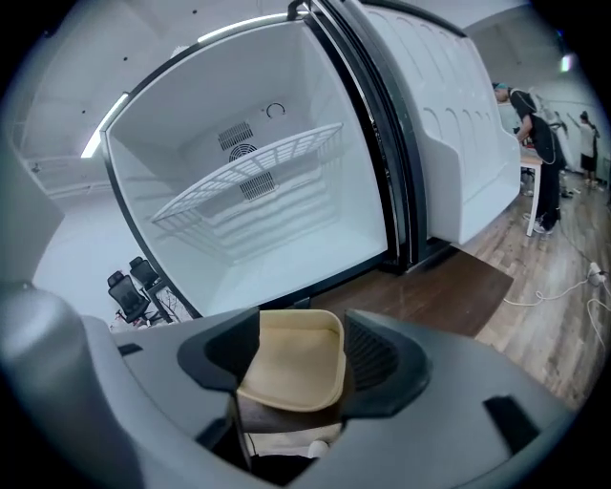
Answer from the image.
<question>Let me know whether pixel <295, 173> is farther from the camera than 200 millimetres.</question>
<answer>yes</answer>
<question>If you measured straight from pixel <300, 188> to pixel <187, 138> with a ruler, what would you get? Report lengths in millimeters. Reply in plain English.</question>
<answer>Roughly 344 millimetres in a straight line.</answer>
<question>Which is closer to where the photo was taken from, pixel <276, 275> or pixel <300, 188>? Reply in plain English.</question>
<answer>Pixel <276, 275> is closer to the camera.</answer>
